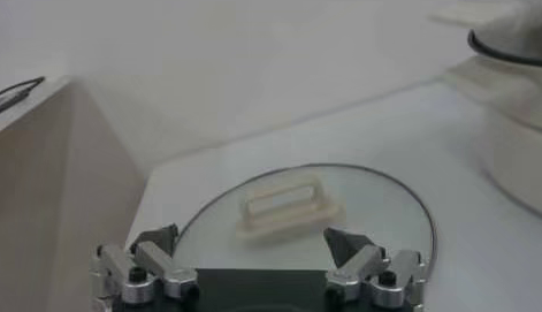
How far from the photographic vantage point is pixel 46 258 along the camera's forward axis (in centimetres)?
74.8

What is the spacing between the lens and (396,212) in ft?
1.335

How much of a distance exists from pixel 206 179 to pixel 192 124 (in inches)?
4.94

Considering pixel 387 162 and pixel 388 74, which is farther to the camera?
pixel 388 74

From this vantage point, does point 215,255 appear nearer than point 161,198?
Yes

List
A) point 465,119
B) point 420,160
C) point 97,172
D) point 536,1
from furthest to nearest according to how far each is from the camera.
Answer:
point 97,172 > point 465,119 > point 420,160 > point 536,1

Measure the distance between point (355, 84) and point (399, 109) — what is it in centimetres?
9.1

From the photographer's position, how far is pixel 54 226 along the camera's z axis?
71.7cm

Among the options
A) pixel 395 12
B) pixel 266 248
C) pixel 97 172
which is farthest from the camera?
pixel 97 172

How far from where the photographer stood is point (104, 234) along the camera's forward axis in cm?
73.8

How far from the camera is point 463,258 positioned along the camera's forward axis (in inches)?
13.37

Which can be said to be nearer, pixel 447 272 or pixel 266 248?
pixel 447 272

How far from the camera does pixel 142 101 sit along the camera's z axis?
0.626m

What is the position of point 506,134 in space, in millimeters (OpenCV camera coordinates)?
(209, -20, 354)

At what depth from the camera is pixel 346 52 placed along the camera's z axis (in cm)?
62.7

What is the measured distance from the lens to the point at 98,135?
0.644 meters

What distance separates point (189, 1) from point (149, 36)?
0.277 ft

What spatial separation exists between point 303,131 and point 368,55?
166 millimetres

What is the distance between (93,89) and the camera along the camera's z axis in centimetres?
60.7

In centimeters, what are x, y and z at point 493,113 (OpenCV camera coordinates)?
(20.8, -4.0, 37.2)

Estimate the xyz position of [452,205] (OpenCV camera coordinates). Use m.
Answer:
(0.181, 0.049, 0.397)

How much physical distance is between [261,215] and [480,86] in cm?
22.7

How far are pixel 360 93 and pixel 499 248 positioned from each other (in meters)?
0.374
